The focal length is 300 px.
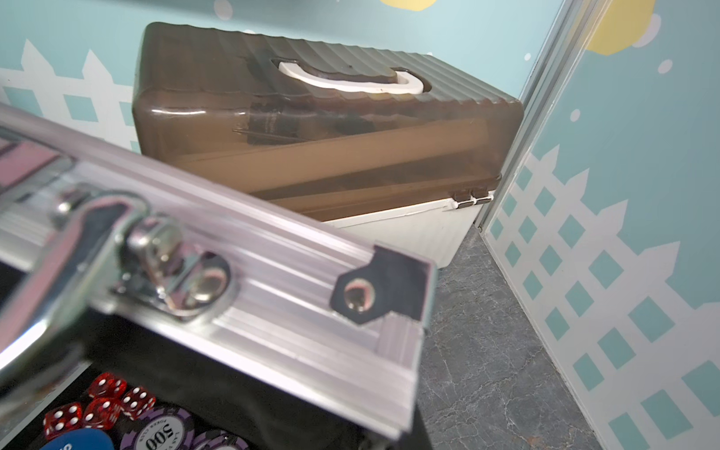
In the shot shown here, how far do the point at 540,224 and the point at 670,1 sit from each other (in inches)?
10.05

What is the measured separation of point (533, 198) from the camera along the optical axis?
0.45 m

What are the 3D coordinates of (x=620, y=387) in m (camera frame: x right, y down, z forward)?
(0.276, 0.160, 0.307)

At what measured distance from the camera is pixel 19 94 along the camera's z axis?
0.38 meters

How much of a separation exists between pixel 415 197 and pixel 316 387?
0.23 meters

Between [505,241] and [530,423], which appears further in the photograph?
[505,241]

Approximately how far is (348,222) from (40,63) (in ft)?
1.38

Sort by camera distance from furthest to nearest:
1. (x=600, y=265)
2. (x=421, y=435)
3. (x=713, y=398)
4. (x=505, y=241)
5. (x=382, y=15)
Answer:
1. (x=505, y=241)
2. (x=382, y=15)
3. (x=600, y=265)
4. (x=713, y=398)
5. (x=421, y=435)

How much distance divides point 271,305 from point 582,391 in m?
0.43

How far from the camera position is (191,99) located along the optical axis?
0.544ft

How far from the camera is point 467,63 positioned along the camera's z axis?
419 mm

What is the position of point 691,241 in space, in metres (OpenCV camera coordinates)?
(0.294, 0.014, 0.254)

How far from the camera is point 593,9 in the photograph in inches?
13.96

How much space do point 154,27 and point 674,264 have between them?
490 mm

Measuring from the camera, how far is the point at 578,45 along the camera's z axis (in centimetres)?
37.5

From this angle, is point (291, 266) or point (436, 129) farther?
point (436, 129)

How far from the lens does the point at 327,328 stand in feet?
0.25

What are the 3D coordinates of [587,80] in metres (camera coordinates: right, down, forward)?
(0.286, -0.169, 0.363)

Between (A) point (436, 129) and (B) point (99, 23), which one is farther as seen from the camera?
(B) point (99, 23)

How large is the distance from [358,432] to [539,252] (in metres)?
0.45

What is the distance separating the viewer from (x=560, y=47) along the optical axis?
39.1 cm

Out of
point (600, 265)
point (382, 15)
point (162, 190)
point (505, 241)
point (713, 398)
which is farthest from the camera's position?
point (505, 241)

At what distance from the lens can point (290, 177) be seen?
8.70 inches
